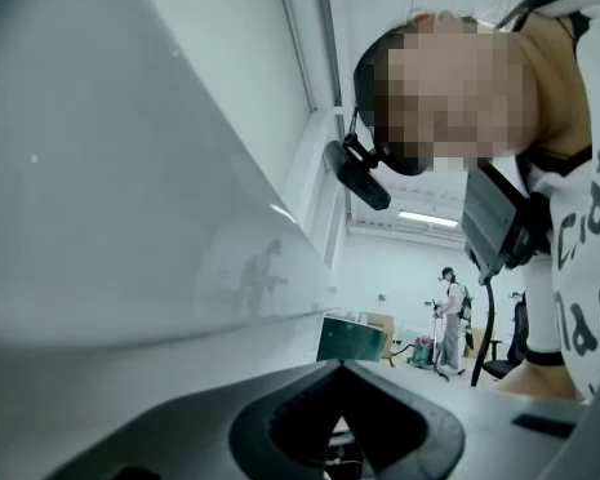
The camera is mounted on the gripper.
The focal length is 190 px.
Compare pixel (332, 265) with pixel (320, 232): which one is closer to the camera? Answer: pixel (320, 232)
Would you say pixel (403, 321) is behind pixel (436, 217), depth-wise, from the camera's view? Yes or no? Answer: yes
Length of the straight line joining pixel (436, 217) and pixel (320, 232)? Answer: 2.21 meters
What's the distance to pixel (380, 266) from the camera position? Answer: 3.94 meters
